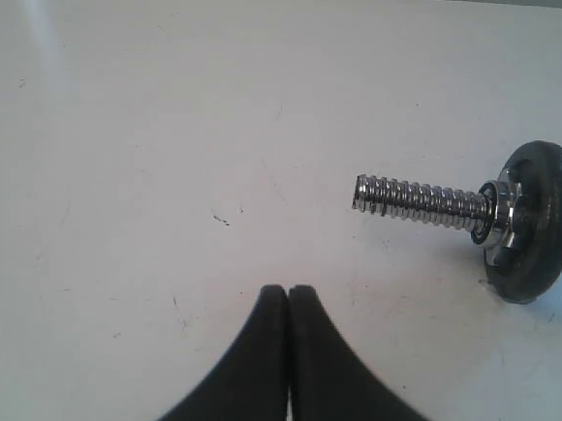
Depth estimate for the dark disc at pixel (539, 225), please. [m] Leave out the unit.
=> 0.222
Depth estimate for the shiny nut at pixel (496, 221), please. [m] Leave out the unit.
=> 0.239
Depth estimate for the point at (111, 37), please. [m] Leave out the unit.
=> 0.461
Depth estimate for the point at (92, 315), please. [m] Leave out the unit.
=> 0.238
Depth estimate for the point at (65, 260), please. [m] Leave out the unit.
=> 0.261
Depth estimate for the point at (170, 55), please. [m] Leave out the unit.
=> 0.447
